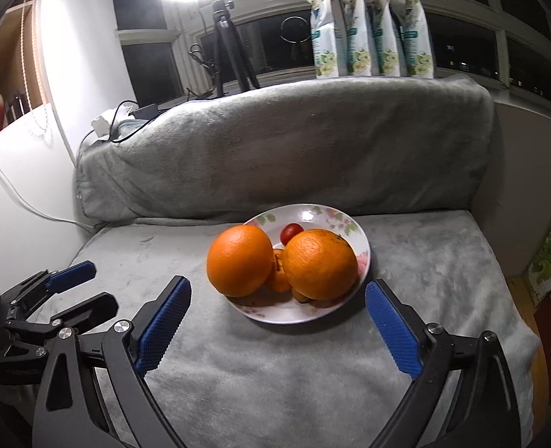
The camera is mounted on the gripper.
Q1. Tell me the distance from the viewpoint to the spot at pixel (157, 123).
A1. Approximately 12in

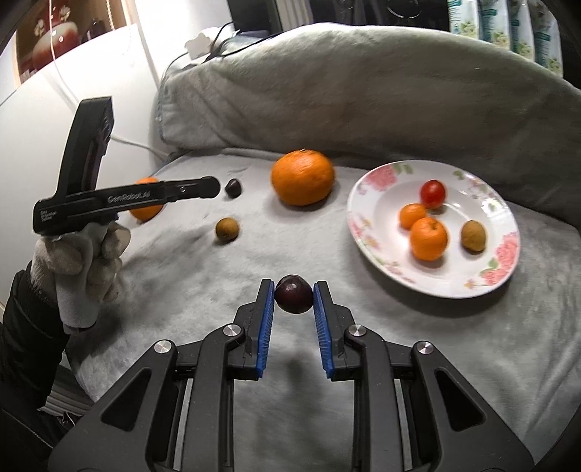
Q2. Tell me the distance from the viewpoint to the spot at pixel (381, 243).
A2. Approximately 7in

